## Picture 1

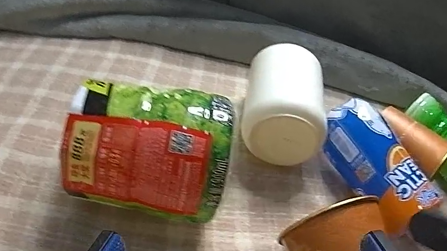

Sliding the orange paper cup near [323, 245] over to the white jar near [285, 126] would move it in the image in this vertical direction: up.
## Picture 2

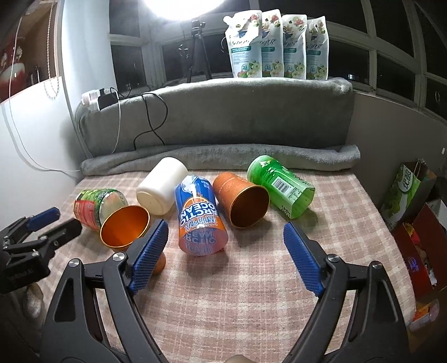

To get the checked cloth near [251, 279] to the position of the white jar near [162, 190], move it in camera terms 5.4 inches to the left, 4.2 inches up and 3.4 inches forward.
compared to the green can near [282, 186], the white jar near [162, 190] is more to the left in this shot.
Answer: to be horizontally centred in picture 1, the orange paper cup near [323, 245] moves left.
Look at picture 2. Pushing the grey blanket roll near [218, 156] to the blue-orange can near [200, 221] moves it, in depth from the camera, closer
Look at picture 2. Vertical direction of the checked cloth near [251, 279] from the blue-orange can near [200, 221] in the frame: down
